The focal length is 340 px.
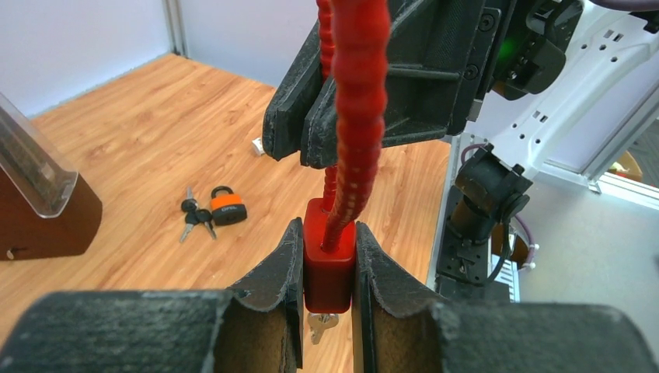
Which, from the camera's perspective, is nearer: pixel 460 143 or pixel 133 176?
pixel 133 176

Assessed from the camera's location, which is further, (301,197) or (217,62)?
(217,62)

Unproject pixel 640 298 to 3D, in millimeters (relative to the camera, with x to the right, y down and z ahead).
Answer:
(455, 162, 495)

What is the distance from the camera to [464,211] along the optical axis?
494mm

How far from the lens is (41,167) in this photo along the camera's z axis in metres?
0.363

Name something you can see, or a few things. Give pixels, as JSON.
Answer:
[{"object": "silver key", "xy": [322, 324]}]

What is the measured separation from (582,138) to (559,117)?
0.367 m

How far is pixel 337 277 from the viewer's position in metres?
0.112

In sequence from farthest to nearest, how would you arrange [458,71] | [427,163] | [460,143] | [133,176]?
[460,143] > [427,163] > [133,176] > [458,71]

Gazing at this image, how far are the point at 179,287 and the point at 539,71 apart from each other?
0.420 meters

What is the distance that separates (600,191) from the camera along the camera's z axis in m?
0.678

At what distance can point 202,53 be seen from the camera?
0.872 m

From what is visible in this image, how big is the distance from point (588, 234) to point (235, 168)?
62.1 cm

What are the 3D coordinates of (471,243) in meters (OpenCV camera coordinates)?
(0.207, 0.082, 0.510)

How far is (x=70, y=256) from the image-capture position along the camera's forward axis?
40.7 centimetres

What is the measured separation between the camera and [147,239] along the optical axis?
441mm

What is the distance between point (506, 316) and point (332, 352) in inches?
15.01

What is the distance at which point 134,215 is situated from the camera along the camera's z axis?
46.6 cm
